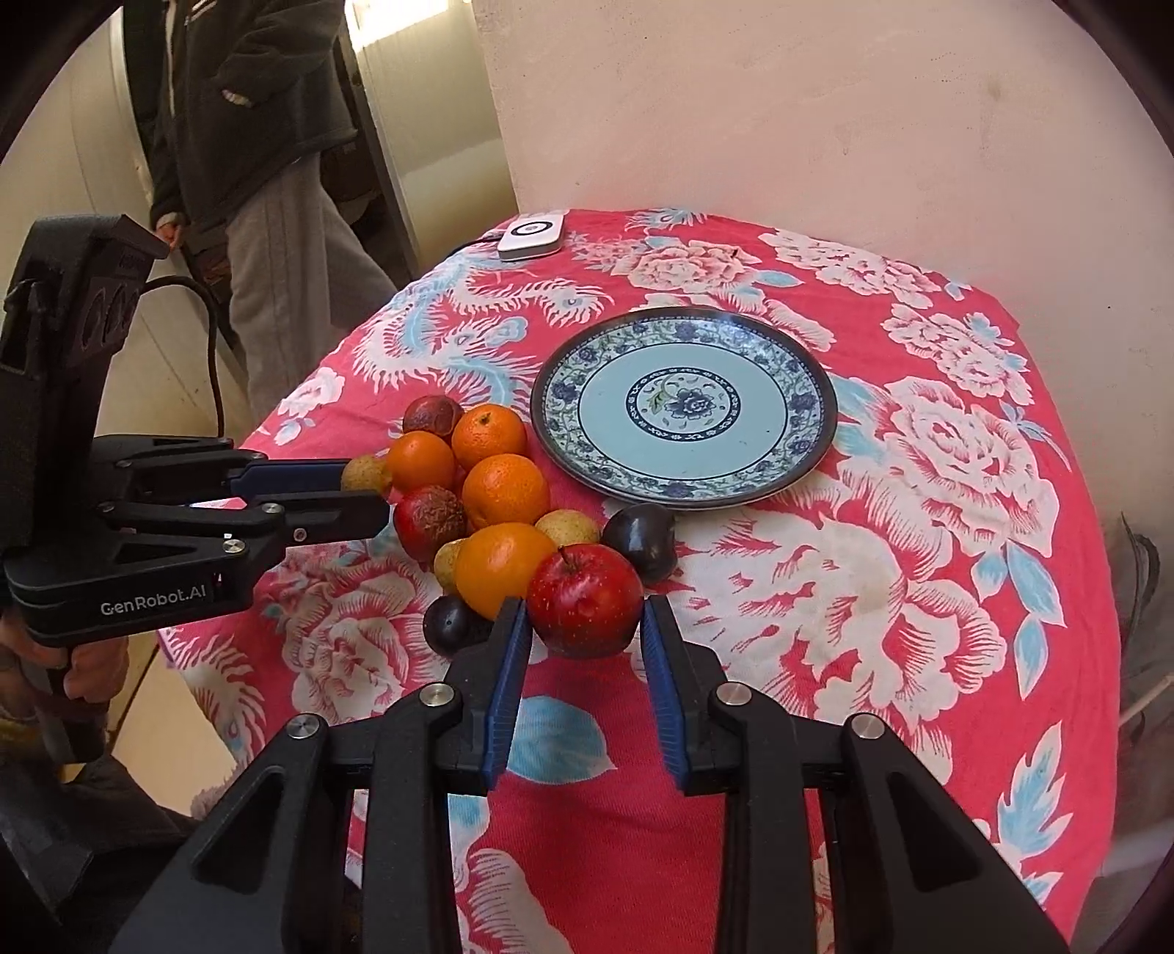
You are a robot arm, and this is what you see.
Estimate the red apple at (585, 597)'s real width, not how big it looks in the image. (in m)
0.030 m.

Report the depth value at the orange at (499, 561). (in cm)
13.6 cm.

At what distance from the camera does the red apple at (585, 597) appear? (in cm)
10.8 cm.

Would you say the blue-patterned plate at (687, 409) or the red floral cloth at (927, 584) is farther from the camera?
The blue-patterned plate.

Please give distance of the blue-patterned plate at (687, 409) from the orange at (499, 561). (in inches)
4.9 in.

